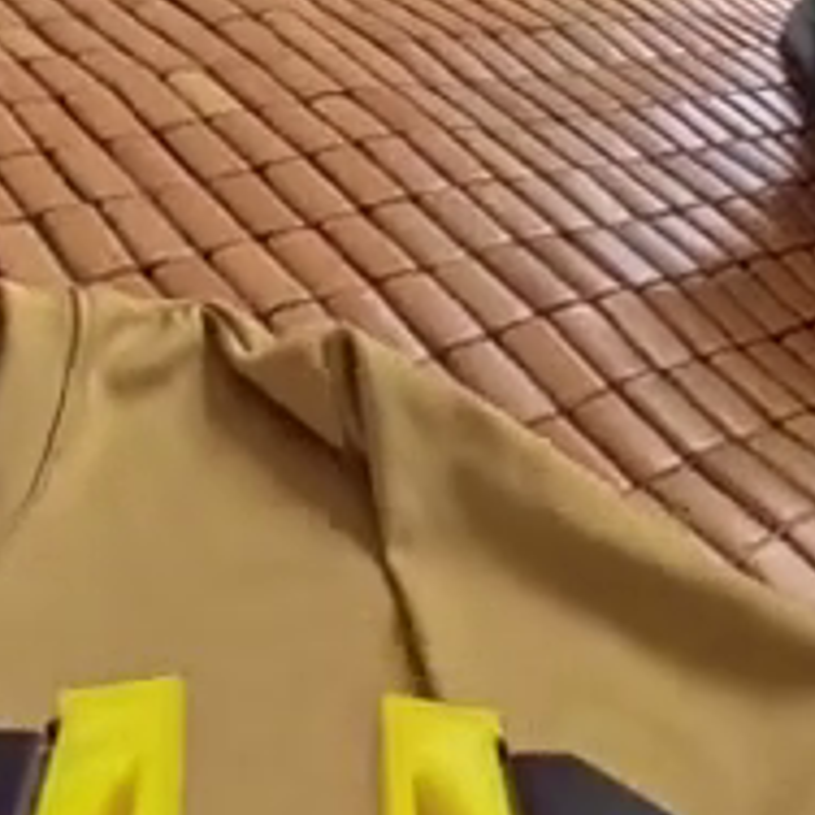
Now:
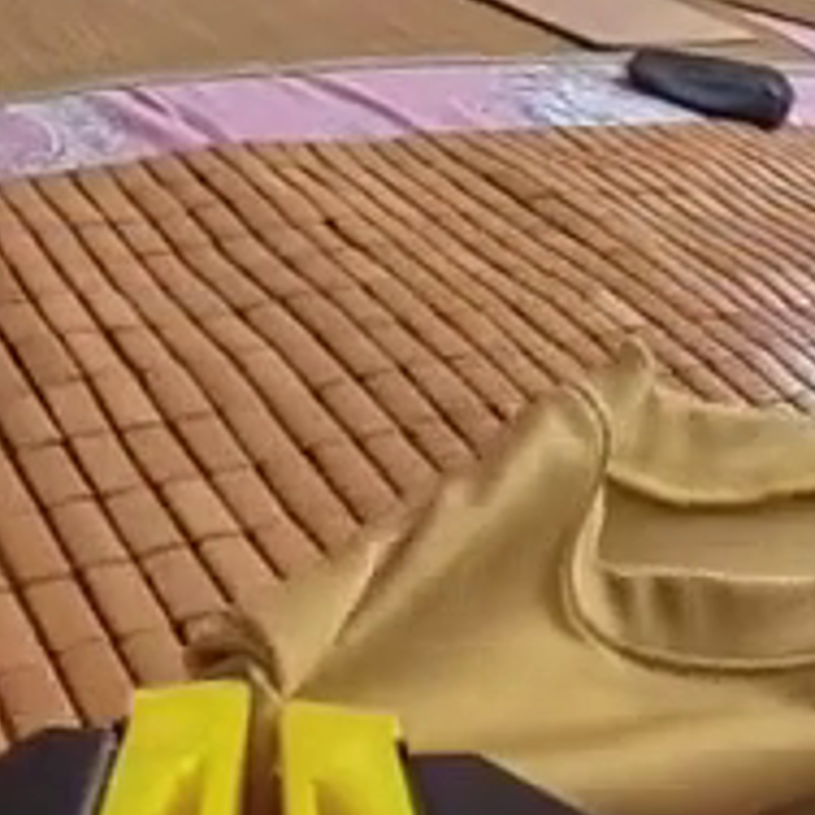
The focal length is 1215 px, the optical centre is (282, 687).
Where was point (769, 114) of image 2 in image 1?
out of view
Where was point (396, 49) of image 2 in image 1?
out of view
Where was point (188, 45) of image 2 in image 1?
out of view
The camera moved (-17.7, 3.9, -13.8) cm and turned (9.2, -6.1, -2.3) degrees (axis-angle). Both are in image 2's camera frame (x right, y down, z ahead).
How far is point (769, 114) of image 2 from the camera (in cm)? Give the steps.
In image 1: out of view, so can't triangulate
Depth ~ 106.1 cm
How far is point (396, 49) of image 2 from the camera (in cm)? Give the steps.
In image 1: out of view, so can't triangulate
Depth ~ 107.8 cm
